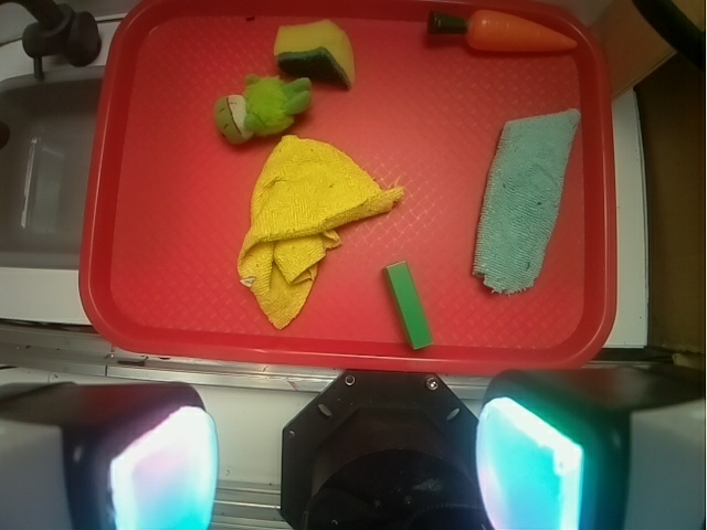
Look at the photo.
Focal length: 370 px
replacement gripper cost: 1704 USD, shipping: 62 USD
[request] the depth at the surface at (95, 150), in cm?
[reply] Its depth is about 29.0 centimeters.
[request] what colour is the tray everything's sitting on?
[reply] The tray is red.
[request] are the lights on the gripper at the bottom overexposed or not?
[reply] yes, overexposed
[request] How far does the green block near (408, 304) lie from the point of view of this shot, in cm?
[reply] Close to 25.3 centimeters.
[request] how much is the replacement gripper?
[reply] The replacement gripper costs 1704 USD.
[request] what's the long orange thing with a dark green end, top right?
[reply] a toy carrot
